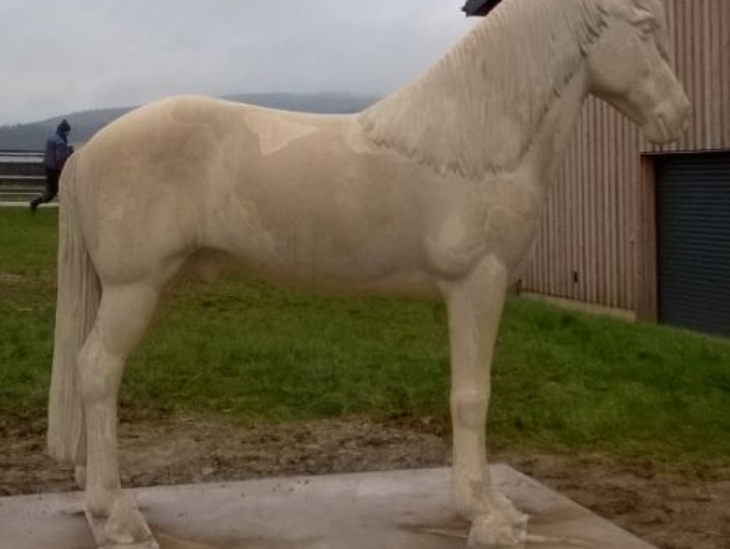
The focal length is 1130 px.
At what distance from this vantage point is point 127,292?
13.0 ft

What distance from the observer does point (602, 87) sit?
13.3 ft

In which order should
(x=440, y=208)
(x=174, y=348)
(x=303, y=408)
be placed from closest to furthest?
(x=440, y=208) < (x=303, y=408) < (x=174, y=348)

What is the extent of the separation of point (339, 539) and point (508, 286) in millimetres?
1120

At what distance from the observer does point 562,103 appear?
401 centimetres

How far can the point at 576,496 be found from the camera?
18.7 feet

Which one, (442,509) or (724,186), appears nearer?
(442,509)

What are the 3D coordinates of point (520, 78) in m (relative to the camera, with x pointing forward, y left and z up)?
(3.96, -0.54, 0.68)

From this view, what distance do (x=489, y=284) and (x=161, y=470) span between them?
2.87m

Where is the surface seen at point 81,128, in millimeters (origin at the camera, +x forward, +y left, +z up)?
(64022, 16101, 8279)

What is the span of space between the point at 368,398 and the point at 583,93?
4.14 metres

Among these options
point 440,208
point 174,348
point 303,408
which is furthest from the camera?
point 174,348

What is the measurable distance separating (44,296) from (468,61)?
355 inches

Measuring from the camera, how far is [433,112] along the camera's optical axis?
3.99 meters

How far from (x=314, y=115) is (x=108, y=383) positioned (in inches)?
48.3

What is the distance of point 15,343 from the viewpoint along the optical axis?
945 cm

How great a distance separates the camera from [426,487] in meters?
4.97

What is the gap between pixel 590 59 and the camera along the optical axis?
4007mm

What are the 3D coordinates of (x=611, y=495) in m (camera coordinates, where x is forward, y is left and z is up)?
(5.72, -1.23, -1.10)

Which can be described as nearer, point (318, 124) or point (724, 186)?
point (318, 124)

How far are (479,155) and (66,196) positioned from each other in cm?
152

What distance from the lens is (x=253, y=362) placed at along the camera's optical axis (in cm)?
878

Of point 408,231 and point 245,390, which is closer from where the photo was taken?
point 408,231
